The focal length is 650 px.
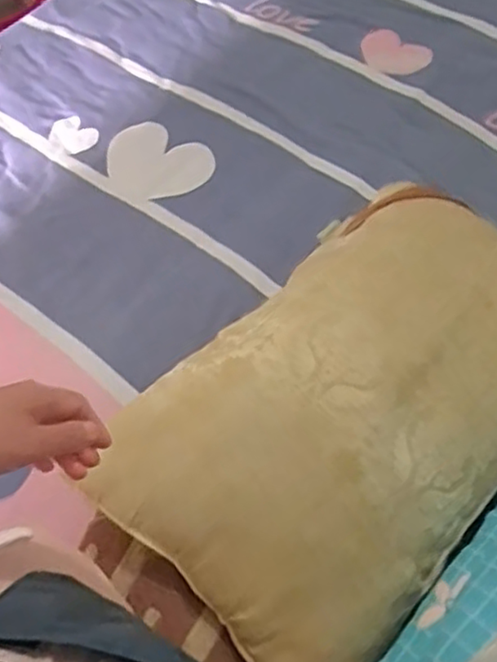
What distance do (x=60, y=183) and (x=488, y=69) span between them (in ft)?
2.665

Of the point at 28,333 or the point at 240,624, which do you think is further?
the point at 28,333

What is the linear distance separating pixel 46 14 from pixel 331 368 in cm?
112.9

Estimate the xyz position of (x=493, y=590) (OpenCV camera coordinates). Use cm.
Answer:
(22.5, 23.5, 61.7)

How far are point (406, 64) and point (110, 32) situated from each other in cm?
62.0

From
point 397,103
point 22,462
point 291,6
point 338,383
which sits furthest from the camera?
point 291,6

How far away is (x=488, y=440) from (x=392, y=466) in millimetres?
138

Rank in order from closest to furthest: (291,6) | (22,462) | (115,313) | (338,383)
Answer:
(22,462), (338,383), (115,313), (291,6)

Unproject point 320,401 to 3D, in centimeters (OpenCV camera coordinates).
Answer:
(8.0, 7.5, 72.7)

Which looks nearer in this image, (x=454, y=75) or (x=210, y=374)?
(x=210, y=374)

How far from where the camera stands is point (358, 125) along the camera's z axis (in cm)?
116.8

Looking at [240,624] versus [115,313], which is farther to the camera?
[115,313]

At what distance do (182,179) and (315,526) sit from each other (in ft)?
2.040

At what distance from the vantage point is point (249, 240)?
3.699 feet

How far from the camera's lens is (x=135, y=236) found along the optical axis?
1.069 m

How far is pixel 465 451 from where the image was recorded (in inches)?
30.05

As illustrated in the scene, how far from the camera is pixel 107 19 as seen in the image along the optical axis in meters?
1.394

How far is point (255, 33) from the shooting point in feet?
4.205

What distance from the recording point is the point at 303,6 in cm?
128.7

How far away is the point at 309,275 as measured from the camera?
830 mm

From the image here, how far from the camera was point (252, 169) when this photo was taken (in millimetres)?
1118

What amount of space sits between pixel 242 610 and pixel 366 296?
0.369m

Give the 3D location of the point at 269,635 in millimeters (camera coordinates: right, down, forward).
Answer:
(25, 322, 748)
